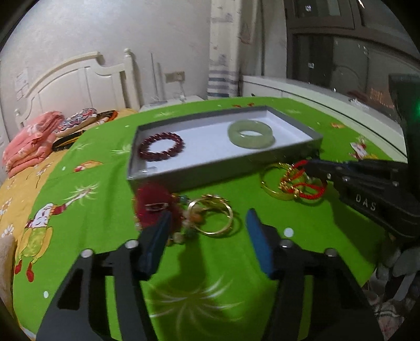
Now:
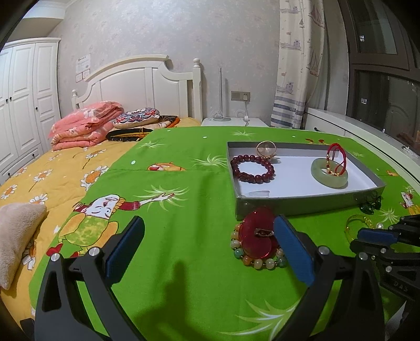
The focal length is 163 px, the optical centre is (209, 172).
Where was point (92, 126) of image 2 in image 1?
[37, 141]
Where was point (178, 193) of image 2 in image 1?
[94, 187]
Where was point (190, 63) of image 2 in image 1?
[121, 55]
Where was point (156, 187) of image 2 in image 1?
[78, 187]
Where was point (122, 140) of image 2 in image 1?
[66, 148]
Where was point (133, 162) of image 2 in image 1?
[63, 168]
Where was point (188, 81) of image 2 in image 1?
[121, 73]
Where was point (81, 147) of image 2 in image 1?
[32, 166]
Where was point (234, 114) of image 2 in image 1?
[170, 95]
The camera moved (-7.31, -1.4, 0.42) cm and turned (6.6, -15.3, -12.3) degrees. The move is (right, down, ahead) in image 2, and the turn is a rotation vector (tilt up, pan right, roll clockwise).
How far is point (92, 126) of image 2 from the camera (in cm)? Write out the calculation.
Same point in image 1: (37, 141)
Lens distortion: too large to triangulate
Depth by eye ≈ 99.4 cm
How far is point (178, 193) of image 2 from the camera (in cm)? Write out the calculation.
Same point in image 1: (94, 187)
Lens distortion: too large to triangulate
Depth by eye ≈ 22.7 cm
